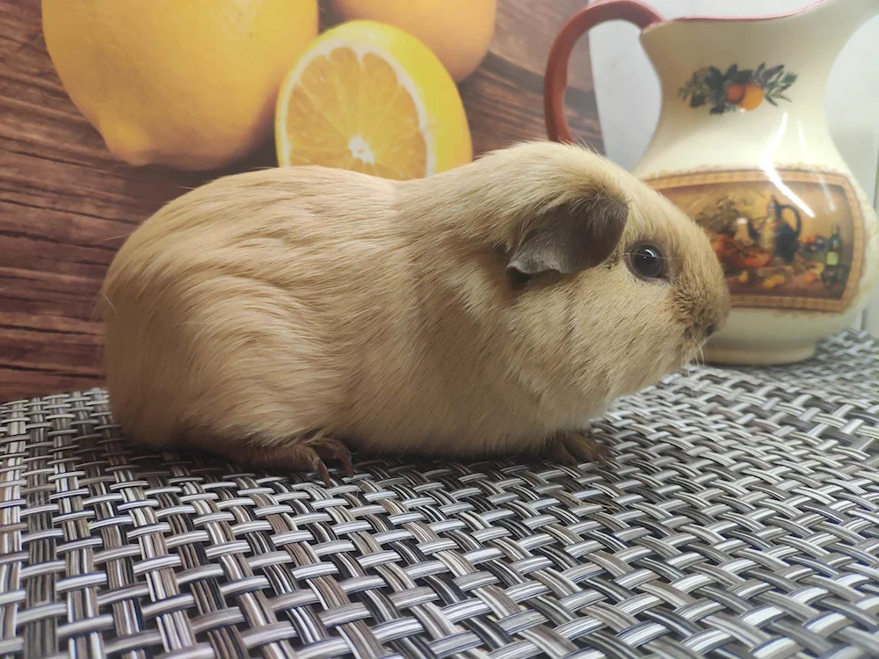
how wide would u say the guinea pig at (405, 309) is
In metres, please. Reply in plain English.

To grasp the guinea pig at (405, 309), the gripper must open about 0.098 m.

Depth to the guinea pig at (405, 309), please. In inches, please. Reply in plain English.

Measured from the camera, the guinea pig at (405, 309) is 9.3 in away.

